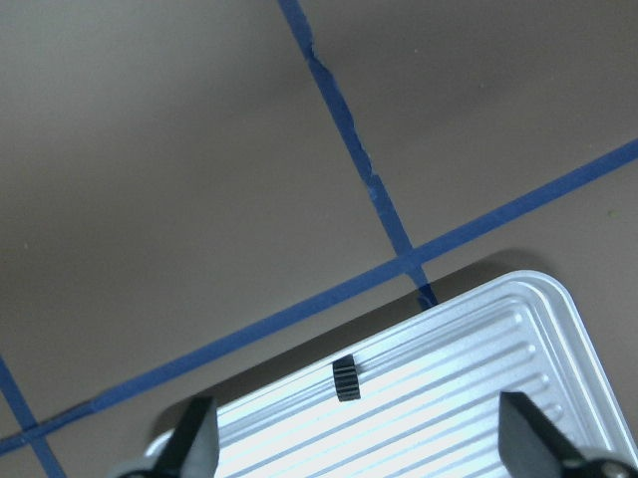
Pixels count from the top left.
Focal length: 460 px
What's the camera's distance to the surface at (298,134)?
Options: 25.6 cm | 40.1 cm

25.6 cm

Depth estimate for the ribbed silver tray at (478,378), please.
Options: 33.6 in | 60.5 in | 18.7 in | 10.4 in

10.4 in

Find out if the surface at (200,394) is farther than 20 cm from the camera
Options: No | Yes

Yes

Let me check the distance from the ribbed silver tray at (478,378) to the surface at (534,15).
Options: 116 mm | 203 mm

203 mm

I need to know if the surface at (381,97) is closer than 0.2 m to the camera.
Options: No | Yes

No

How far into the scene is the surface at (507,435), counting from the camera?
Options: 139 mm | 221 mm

139 mm

